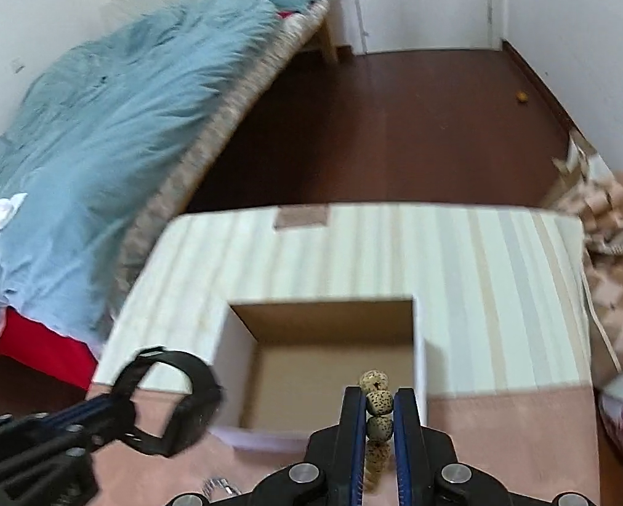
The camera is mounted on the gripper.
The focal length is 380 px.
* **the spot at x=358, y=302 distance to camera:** 32.3 centimeters.
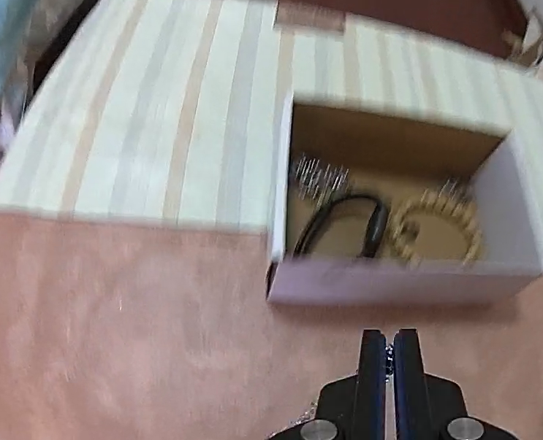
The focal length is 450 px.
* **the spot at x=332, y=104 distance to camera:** 30.0 centimeters.
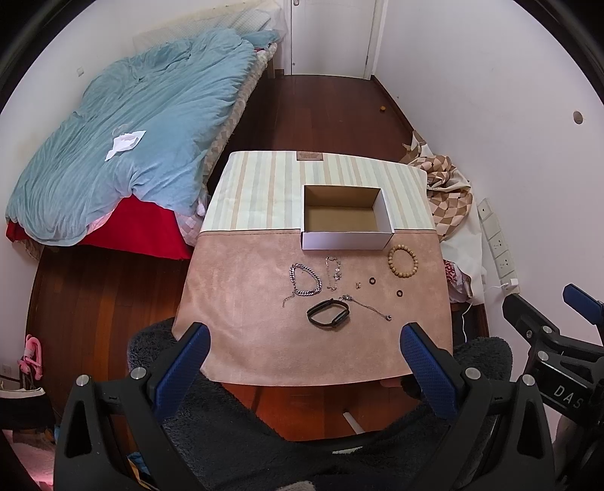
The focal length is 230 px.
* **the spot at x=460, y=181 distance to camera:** 85.7 centimeters.
